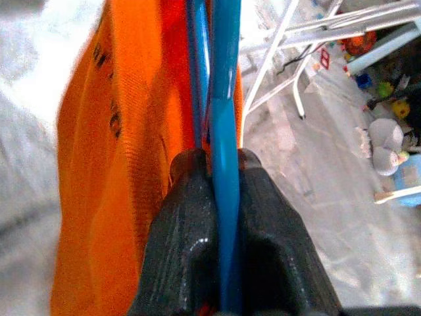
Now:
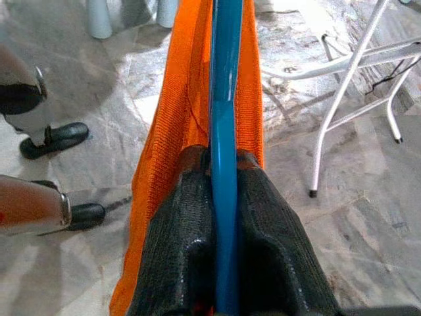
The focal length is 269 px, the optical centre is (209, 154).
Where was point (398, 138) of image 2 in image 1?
[302, 115]
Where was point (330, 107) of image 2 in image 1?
[250, 88]
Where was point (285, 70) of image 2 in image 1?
hidden
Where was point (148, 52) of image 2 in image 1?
[28, 19]
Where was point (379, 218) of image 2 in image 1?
[293, 190]
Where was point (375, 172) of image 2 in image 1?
[287, 148]
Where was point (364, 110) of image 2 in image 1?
[277, 90]
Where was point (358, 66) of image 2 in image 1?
[277, 47]
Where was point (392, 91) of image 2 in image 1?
[297, 71]
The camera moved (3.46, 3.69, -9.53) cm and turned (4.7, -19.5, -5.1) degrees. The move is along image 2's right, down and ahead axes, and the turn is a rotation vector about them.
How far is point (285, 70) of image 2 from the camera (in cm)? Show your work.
In image 1: hidden, so can't triangulate
Depth by eye: about 113.2 cm
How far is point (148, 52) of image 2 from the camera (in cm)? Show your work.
In image 1: (28, 19)
Lens distortion: small
With the camera's turn undone = (28, 19) rotated by (-4.7, 19.5, 5.1) degrees = (153, 52)
Parallax in x = 153 - 148 = 5 px, too small to triangulate
Depth by eye: about 99.2 cm
